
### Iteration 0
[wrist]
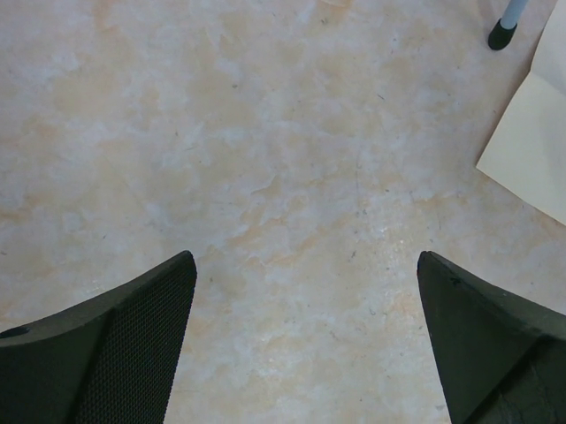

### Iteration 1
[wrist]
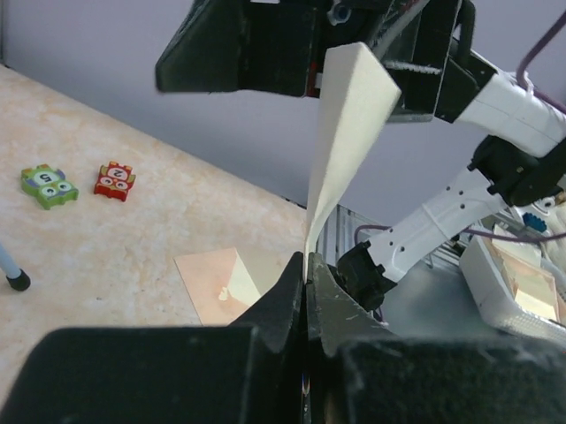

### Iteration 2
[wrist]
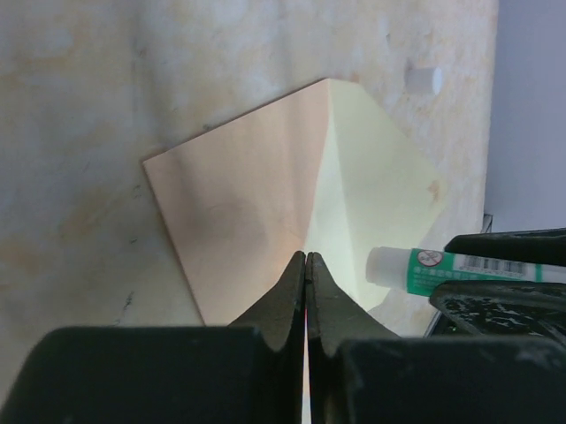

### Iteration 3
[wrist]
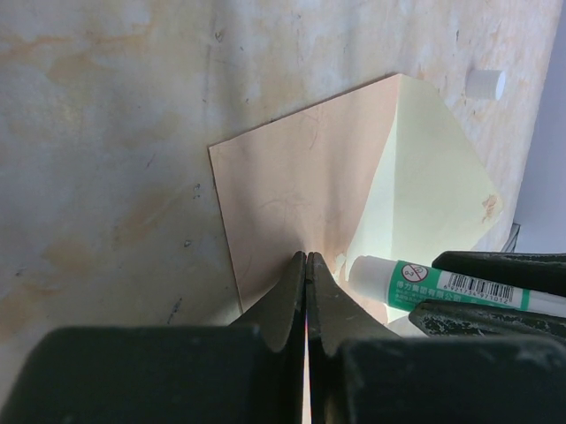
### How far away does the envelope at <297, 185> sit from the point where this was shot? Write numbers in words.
six inches

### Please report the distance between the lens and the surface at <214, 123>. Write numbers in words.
four inches

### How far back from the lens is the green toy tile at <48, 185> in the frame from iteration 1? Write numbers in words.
twenty-three inches

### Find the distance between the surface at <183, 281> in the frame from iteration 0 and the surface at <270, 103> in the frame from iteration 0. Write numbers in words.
nine inches

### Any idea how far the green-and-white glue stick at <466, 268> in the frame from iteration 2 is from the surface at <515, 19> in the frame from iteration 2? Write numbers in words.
twenty-three inches

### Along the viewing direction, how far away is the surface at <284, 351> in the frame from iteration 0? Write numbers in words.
thirteen inches

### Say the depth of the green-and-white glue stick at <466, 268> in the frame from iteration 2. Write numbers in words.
six inches

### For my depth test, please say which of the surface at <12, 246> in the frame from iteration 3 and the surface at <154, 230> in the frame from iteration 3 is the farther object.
the surface at <154, 230> in the frame from iteration 3

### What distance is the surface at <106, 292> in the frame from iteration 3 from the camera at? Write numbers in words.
four inches

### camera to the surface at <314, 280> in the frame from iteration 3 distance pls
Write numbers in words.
five inches

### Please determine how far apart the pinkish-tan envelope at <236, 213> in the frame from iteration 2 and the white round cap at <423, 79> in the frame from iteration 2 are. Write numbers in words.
eight inches

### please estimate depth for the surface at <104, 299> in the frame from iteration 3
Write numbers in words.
four inches

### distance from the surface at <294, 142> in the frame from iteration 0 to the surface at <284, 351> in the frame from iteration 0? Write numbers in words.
seven inches

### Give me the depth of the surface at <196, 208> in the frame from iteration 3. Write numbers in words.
four inches

